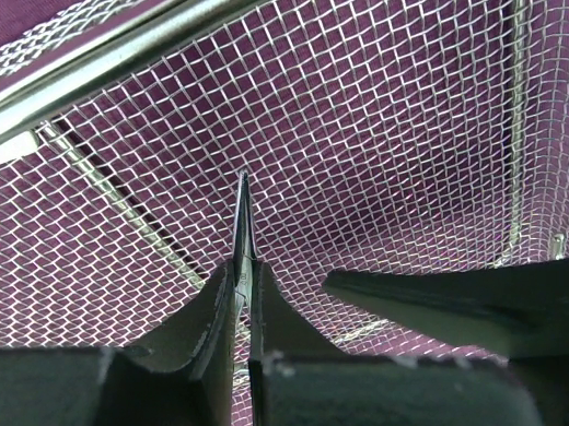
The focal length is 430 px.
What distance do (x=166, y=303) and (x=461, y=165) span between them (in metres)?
0.145

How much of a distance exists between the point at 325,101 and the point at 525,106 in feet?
0.277

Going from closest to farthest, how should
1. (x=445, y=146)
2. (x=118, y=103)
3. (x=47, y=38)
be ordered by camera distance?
(x=47, y=38) → (x=118, y=103) → (x=445, y=146)

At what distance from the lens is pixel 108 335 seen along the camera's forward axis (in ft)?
0.662

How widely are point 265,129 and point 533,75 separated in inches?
4.04

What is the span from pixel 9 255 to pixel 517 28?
0.649ft

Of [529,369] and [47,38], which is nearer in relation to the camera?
[47,38]

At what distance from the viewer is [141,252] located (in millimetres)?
172

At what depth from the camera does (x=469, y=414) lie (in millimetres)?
30

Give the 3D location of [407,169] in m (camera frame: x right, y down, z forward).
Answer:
(0.050, -0.018, 0.180)

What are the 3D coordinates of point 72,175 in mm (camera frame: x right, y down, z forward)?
(-71, -13, 141)

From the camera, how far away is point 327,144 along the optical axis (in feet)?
0.527

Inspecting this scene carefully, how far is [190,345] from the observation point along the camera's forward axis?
0.249ft

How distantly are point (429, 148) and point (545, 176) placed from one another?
6.9cm

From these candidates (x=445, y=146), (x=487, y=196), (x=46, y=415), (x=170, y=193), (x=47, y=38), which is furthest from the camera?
(x=487, y=196)

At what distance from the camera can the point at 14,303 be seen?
0.173 meters

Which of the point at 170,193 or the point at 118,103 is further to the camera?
the point at 170,193

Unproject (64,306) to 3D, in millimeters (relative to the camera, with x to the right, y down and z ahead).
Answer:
(-96, 41, 181)

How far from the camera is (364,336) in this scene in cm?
26.3

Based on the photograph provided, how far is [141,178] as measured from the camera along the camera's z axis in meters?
0.149

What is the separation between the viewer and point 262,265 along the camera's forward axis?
13.7 centimetres

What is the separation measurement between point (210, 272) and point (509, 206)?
0.148 m

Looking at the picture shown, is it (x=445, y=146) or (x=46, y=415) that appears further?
(x=445, y=146)
